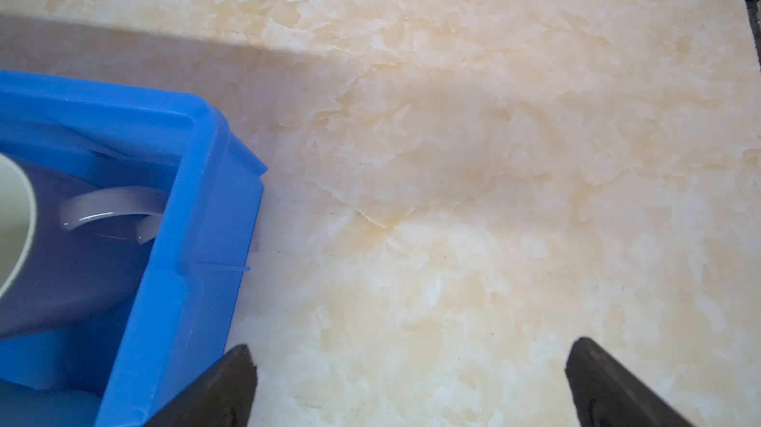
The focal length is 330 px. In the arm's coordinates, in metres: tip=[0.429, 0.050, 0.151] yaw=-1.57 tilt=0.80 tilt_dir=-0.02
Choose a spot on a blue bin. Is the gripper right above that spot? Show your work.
Blue bin: at (113, 134)
Where the gripper would land: (404, 321)
Offset right in the picture ≈ -0.172 m
Offset up in the picture ≈ 0.101 m
Picture right, in the arm's axes = (cos(yaw), sin(yaw)) = (cos(-1.57), sin(-1.57)) = (0.001, -1.000)
Picture up, in the arm's axes = (-sin(yaw), cos(yaw)) = (1.000, 0.001)
Move = offset right × picture right + offset up × picture up = -0.172 × (0.001, -1.000) + 0.101 × (1.000, 0.001) = (0.101, 0.172) m
New position = tip + move = (0.429, 0.050) + (0.101, 0.172) = (0.530, 0.222) m
Length of the move = √(0.101² + 0.172²) = 0.199 m
Lined up (within 0.02 m)? 0.199 ≥ 0.02, so no
